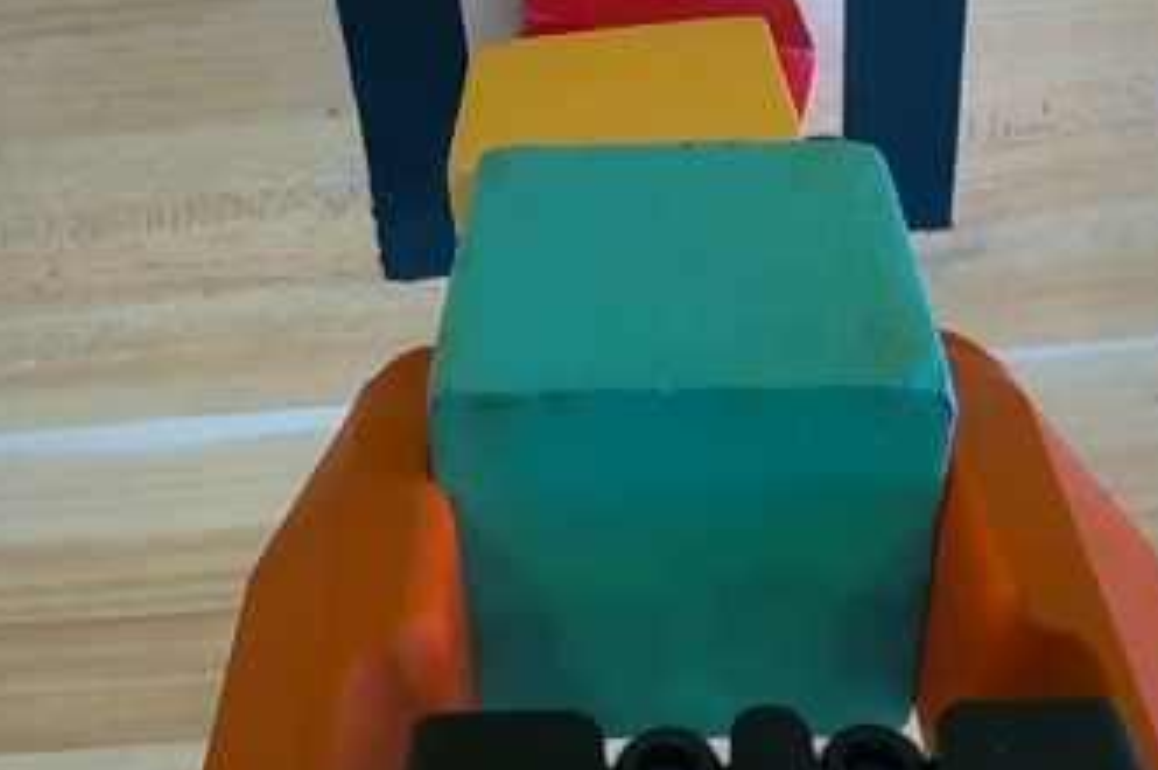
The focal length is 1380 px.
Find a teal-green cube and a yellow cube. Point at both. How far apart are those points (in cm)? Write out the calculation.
Teal-green cube: pixel (690, 383), depth ≈ 10.9 cm
Yellow cube: pixel (701, 78), depth ≈ 16.5 cm
Offset in the image plane ≈ 3.4 cm
Depth offset = 16.5 - 10.9 = 5.6 cm
Distance = sqrt(offset in the image plane^2 + depth offset^2) = sqrt(3.4^2 + 5.6^2) = 6.6 cm
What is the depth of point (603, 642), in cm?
12.3
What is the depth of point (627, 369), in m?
0.110
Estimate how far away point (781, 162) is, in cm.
12.9
